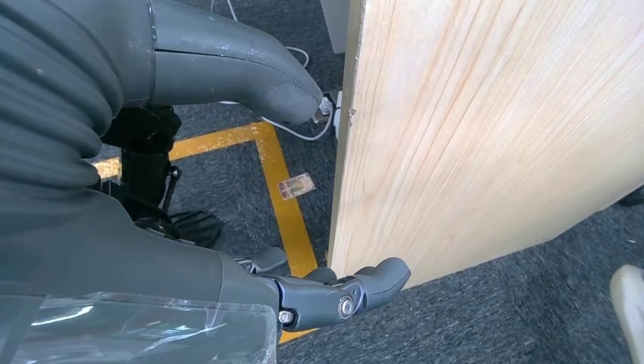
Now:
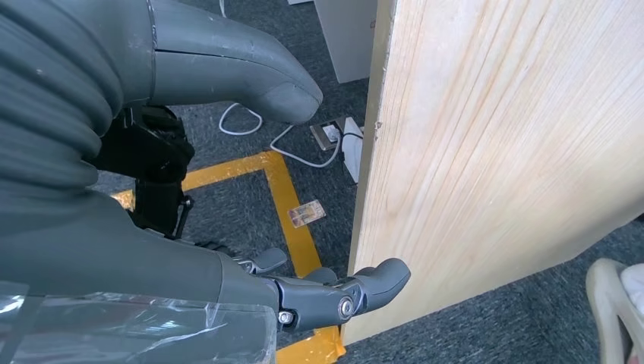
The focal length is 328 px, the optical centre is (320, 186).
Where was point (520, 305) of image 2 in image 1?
[497, 281]
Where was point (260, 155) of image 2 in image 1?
[252, 126]
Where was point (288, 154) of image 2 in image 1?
[279, 125]
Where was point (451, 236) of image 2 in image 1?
[430, 217]
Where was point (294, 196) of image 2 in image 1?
[284, 169]
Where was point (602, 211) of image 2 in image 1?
[581, 196]
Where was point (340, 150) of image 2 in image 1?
[332, 124]
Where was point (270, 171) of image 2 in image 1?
[261, 142]
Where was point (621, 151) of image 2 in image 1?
[601, 140]
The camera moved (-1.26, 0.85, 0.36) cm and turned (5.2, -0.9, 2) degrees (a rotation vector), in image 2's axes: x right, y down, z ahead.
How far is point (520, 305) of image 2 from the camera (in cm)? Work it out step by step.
Match in image 1: (497, 281)
Lens distortion: small
Corrected for the turn = (497, 281) rotated by (-5.2, 0.9, -2) degrees = (513, 309)
Shift in x = 513 - 520 = -7 px, too small to triangulate
Estimated depth ≈ 71.0 cm
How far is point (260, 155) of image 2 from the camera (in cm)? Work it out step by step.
Match in image 1: (252, 126)
Lens distortion: small
Corrected for the turn = (252, 126) rotated by (-5.2, 0.9, -2) degrees = (257, 159)
Shift in y = 159 - 155 = 4 px, too small to triangulate
Estimated depth ≈ 93.9 cm
